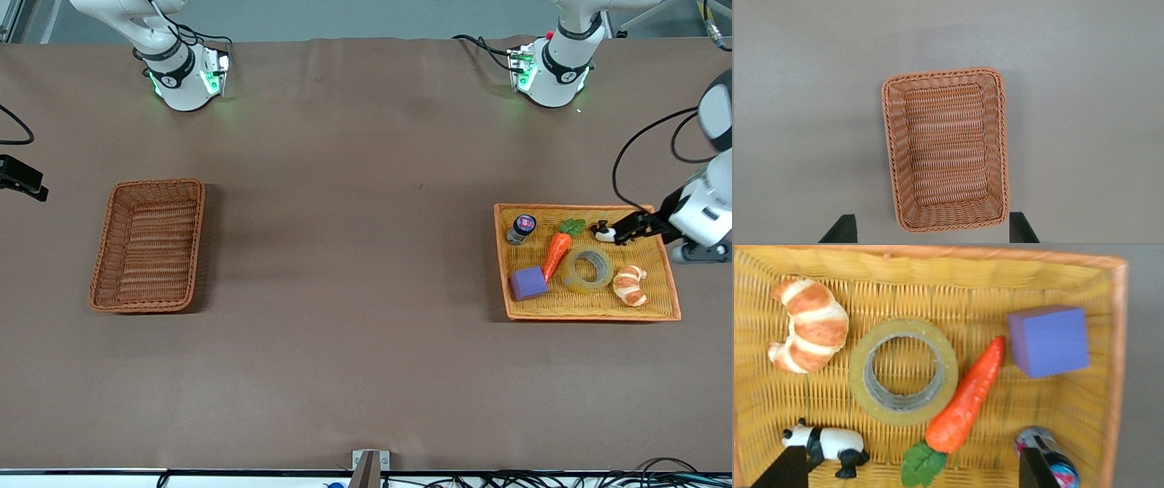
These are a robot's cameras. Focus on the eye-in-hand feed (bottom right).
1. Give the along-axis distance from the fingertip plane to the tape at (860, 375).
The forward offset of the tape at (860, 375) from the gripper's fingertips along the gripper's pointing direction is 20.5 centimeters.
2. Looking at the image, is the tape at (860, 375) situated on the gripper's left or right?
From the hand's current position, the tape at (860, 375) is to the left.
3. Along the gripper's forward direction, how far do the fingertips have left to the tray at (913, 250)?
Only counting the approach direction, the tray at (913, 250) is forward of the fingertip plane by 19.1 centimeters.
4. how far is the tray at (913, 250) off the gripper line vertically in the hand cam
The gripper's vertical error to the tray at (913, 250), expressed in its own frame, is 12.3 centimeters up.
